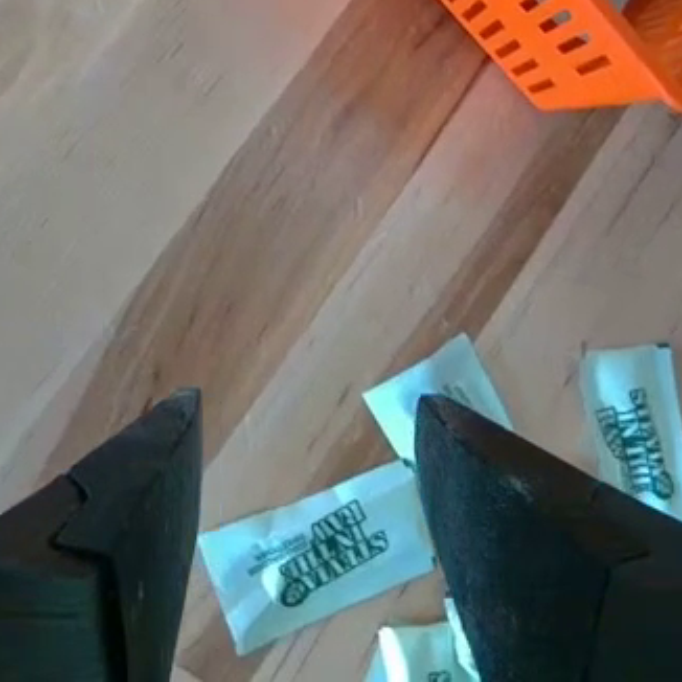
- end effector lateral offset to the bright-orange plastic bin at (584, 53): Right by 6.8 centimetres
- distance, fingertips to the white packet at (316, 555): 9.1 centimetres
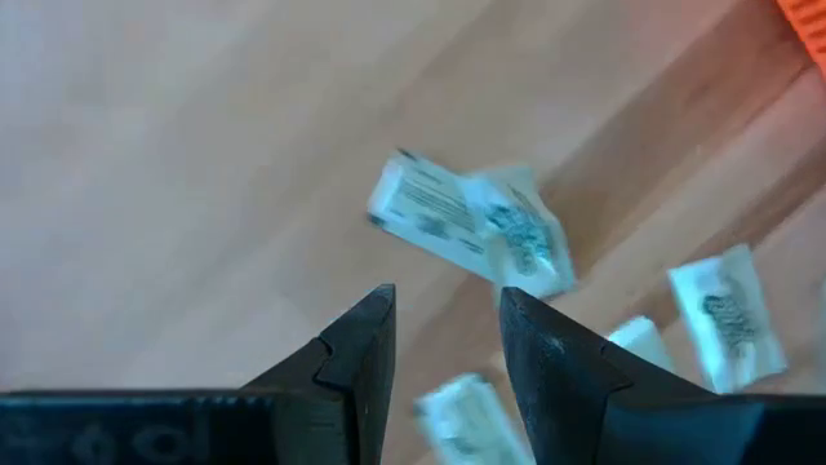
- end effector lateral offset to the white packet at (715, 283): Right by 12.5 centimetres
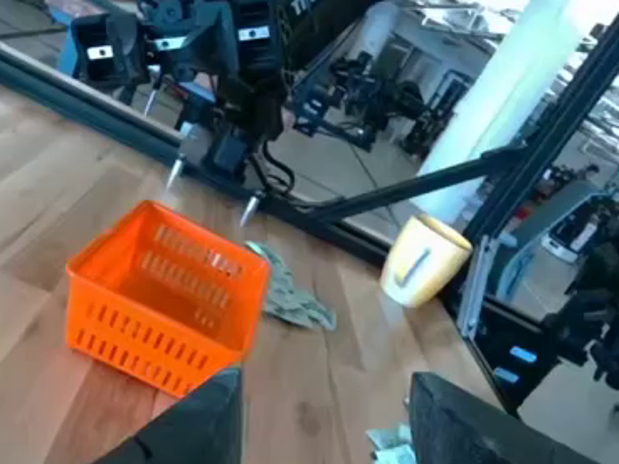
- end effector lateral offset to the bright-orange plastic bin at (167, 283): Left by 10.7 centimetres
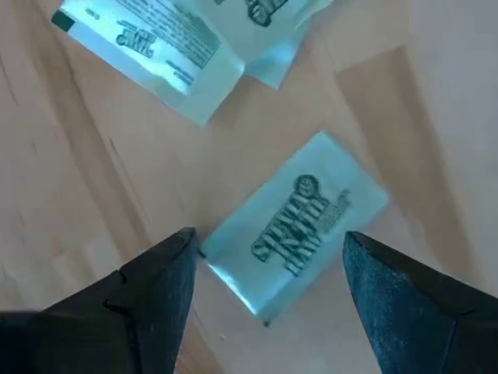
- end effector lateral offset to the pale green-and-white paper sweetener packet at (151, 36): Left by 4.2 centimetres
